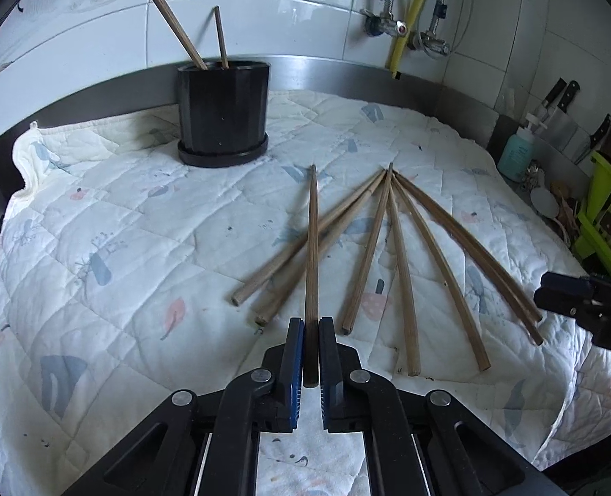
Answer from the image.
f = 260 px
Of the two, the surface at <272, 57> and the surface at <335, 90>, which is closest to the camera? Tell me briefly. The surface at <272, 57>, by the look of it.
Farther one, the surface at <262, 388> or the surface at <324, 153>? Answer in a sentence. The surface at <324, 153> is further away.
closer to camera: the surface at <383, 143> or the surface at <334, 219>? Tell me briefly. Going with the surface at <334, 219>.
